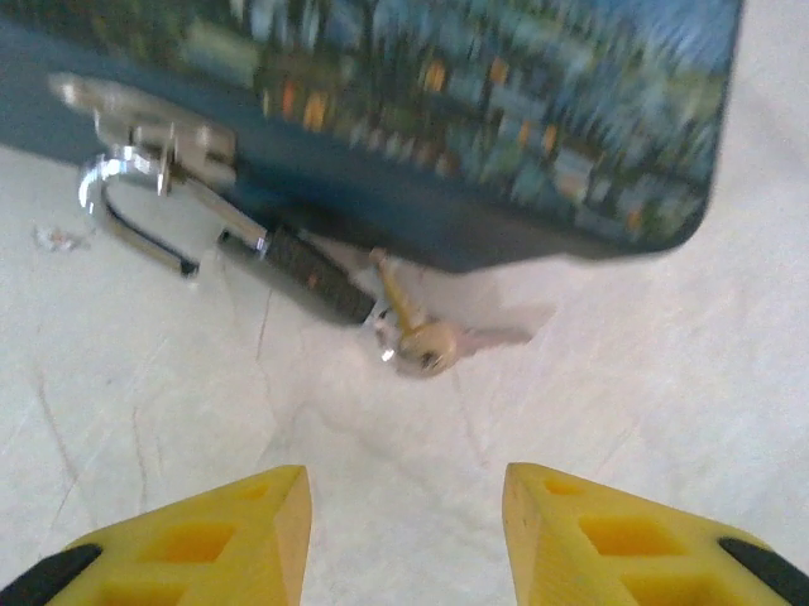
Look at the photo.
> Tell me how far the end effector's fingertips are from the key at (407, 325). Give it in m. Digits only.
0.058
> What's the left-right, up-down, front-back correction to get the jaws on the metal hasp at (132, 119) (m)? Digits only. Positive means right and up and forward.
(-0.038, 0.065, 0.004)
> What's the left-right separation from the fingertips to the padlock at (304, 272) (m)? Digits only. Count right as positive.
-0.021
> How far above or below the gripper's pointing line does the padlock at (304, 272) sit in the in-hand camera (m)? Digits only. Positive means up.
0.033
> how far in front of the tool tip is the padlock at (304, 272), along the approach
Give it in m. Digits only.
0.028
